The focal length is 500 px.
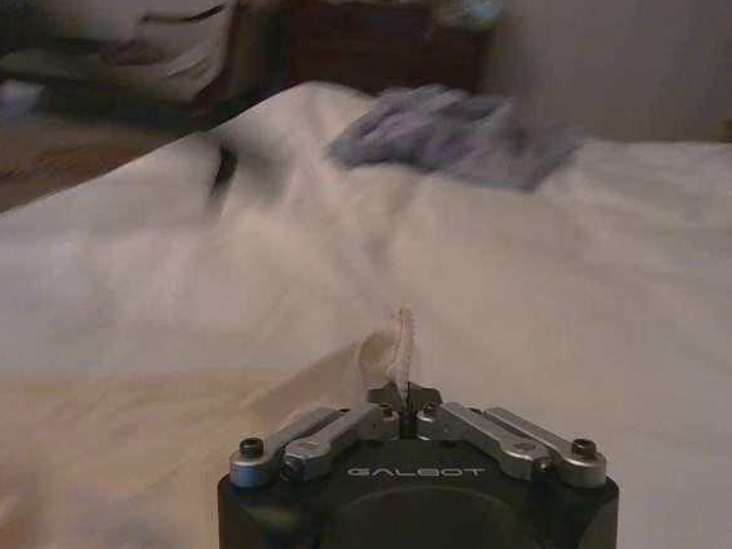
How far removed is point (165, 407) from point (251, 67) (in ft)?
9.923

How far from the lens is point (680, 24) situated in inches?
111.55

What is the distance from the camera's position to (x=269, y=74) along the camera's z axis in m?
3.309

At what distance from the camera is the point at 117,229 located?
2.006 ft

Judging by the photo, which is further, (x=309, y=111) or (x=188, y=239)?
(x=309, y=111)

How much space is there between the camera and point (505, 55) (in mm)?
3109

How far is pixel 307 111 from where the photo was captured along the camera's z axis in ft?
4.184

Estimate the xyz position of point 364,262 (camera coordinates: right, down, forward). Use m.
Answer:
(-0.002, -0.014, 0.598)

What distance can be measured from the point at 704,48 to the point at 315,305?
338.6cm

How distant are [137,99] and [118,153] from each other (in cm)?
39.9

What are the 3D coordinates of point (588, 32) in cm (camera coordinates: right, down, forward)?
(133.9, -146.2, 295.4)

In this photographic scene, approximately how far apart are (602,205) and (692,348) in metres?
0.449

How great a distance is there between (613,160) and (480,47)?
67.00 inches

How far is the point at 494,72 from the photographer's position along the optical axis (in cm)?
316.1

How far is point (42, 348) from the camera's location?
0.428m

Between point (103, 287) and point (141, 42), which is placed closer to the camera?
point (103, 287)

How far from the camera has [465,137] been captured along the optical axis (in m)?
0.955

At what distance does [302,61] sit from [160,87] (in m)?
0.848

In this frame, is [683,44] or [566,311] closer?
[566,311]

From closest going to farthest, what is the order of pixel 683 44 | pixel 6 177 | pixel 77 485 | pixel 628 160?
pixel 77 485 → pixel 628 160 → pixel 6 177 → pixel 683 44

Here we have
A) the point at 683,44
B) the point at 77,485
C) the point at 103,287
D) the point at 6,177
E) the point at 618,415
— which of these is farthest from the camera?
the point at 683,44

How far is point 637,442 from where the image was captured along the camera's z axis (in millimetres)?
386

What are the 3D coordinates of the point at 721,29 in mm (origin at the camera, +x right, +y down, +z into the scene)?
(2038, -1408, 2798)
